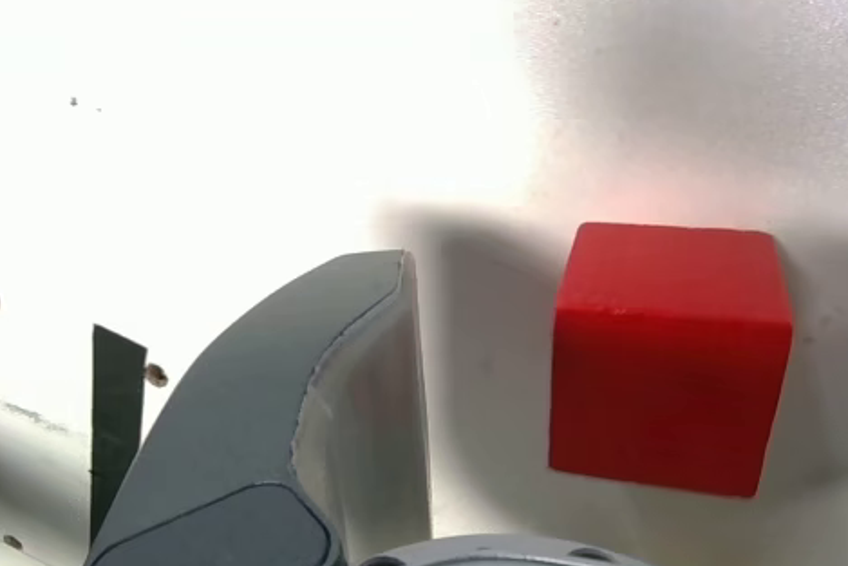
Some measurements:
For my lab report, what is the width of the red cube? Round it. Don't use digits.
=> four centimetres
